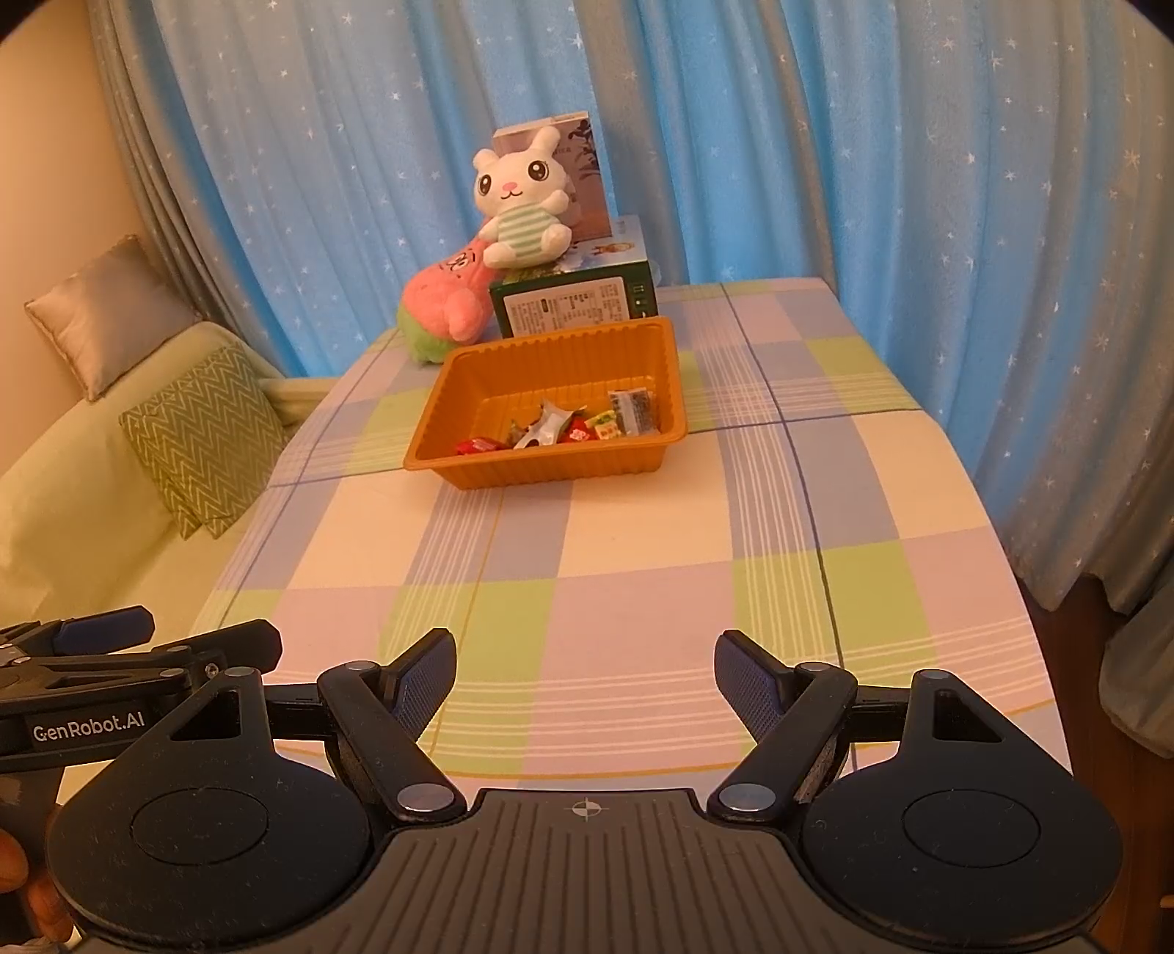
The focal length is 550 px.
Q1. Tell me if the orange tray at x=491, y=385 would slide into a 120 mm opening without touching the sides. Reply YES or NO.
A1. NO

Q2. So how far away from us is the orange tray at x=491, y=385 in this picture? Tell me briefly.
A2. I'd say 672 mm.

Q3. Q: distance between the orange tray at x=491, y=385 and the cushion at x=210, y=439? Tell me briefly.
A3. It comes to 968 mm.

